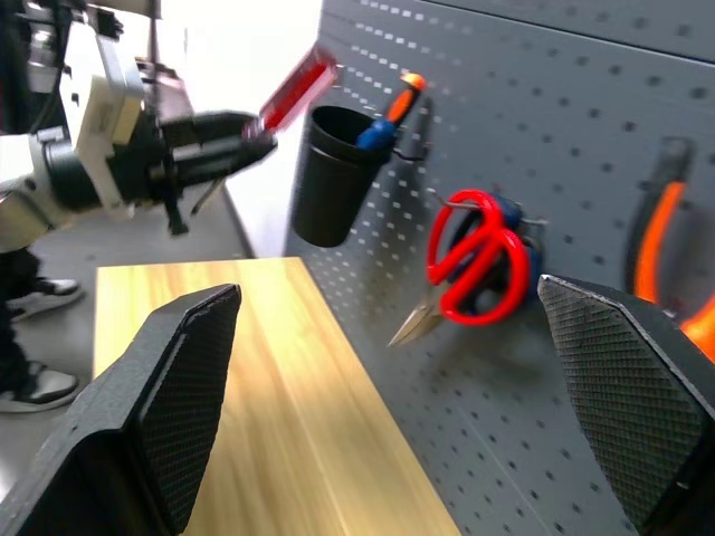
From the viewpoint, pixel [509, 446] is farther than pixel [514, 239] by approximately 6.4 cm.
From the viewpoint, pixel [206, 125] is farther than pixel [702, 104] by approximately 9.6 cm.
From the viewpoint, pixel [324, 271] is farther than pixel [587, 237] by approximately 39.1 cm.
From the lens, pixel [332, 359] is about 53.6 cm away.
